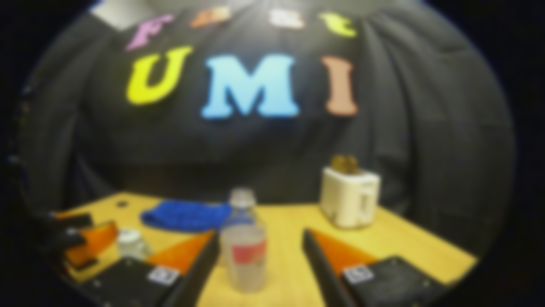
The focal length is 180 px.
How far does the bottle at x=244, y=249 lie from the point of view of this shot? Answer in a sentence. The image puts the bottle at x=244, y=249 at a depth of 152mm.
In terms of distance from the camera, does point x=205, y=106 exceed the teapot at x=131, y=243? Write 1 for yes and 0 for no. 1
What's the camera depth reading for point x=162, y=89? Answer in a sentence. From where the picture was taken, point x=162, y=89 is about 567mm away.
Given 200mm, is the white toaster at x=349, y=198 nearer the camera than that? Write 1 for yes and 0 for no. 0
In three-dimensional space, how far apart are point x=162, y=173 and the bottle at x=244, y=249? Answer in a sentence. The distance from point x=162, y=173 to the bottle at x=244, y=249 is 594mm.
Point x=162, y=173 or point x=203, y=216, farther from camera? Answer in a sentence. Comparing point x=162, y=173 with point x=203, y=216, the object at greater depth is point x=162, y=173.
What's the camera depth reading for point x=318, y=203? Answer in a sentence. Looking through the camera, point x=318, y=203 is about 606mm away.
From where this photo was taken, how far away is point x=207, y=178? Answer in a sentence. The range from the camera to point x=207, y=178 is 587mm.
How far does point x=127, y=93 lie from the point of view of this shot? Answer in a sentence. The image puts point x=127, y=93 at a depth of 534mm.
